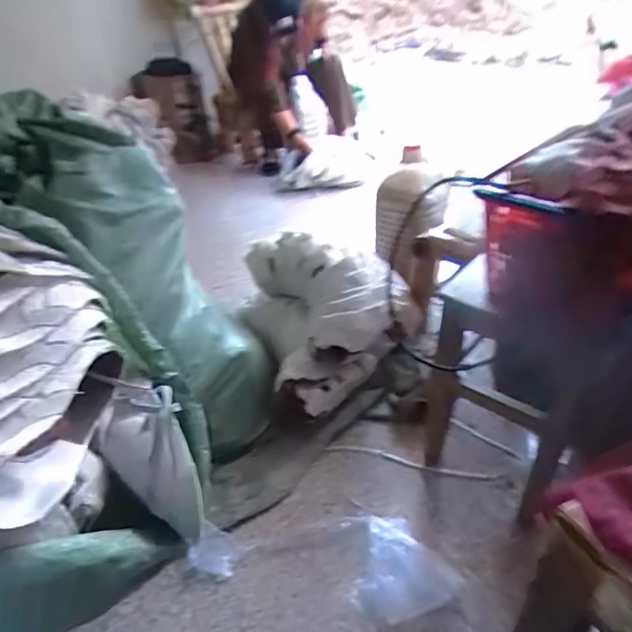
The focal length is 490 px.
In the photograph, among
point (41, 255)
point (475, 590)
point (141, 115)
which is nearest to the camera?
point (41, 255)

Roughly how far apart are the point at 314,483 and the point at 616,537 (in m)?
0.68

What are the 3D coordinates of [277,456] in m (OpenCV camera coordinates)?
(-0.080, 0.292, 1.027)

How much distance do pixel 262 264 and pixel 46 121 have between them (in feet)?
1.68

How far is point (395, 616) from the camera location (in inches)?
29.74

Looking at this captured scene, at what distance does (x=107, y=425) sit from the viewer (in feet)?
1.82

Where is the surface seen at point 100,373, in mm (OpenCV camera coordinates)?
(-240, 64, 551)

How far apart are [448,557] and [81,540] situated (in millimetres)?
611

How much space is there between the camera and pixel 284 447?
1.04 m

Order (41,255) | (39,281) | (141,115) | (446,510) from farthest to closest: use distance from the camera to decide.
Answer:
(141,115) → (446,510) → (41,255) → (39,281)

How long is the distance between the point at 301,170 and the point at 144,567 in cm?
194.1

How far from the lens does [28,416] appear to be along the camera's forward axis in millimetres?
403

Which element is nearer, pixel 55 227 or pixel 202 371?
pixel 55 227

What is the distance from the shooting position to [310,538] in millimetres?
876

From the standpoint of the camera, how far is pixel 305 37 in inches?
89.18

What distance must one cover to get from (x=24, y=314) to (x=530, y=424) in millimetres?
756

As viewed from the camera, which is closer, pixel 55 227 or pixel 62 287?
pixel 62 287

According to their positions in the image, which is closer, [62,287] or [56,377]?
[56,377]

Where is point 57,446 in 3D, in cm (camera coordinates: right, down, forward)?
(-24.7, 12.5, 47.2)

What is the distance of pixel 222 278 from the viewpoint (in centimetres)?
161.1

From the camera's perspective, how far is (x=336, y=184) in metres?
2.27

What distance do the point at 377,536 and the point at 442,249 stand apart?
661 millimetres

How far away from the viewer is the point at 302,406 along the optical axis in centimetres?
105.4
